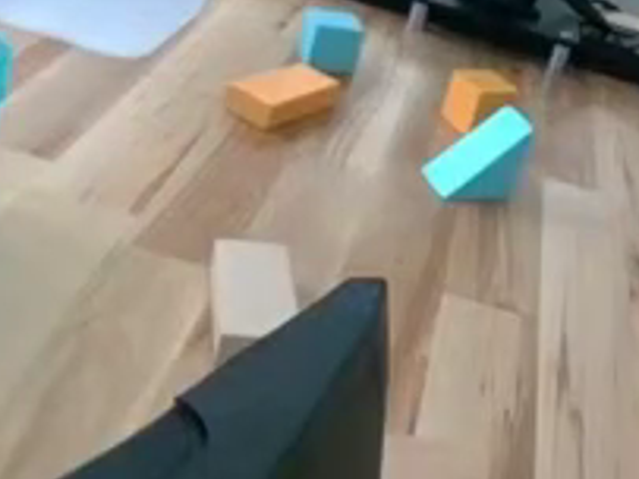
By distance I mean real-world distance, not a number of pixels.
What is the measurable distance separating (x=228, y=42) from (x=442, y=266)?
0.232 m

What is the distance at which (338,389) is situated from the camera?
84mm

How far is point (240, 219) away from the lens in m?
0.457

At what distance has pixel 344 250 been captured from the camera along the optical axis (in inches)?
17.76

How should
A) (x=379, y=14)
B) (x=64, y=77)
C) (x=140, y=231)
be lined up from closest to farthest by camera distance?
(x=140, y=231), (x=64, y=77), (x=379, y=14)

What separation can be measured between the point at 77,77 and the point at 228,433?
0.487m

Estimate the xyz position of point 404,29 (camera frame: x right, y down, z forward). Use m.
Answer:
(0.060, -0.146, 0.704)

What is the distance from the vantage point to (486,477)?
350 mm

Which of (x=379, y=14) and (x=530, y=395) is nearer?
(x=530, y=395)

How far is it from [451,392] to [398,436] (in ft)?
0.116

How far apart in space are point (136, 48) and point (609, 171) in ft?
0.901

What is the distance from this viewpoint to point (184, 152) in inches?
19.48

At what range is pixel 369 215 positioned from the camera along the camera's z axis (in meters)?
0.482

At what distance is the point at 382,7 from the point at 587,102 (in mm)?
167

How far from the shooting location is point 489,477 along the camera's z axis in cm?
35.0

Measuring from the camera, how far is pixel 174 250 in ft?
1.399

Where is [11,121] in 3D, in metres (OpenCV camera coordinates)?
(-0.137, -0.055, 0.486)

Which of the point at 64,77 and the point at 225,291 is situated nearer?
the point at 225,291

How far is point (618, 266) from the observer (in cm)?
48.9

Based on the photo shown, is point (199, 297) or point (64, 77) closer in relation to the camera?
point (199, 297)

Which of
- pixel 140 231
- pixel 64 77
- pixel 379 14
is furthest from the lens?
pixel 379 14

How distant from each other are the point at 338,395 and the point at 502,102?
0.507m

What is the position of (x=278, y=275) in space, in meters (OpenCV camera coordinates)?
(-0.014, 0.014, 0.414)
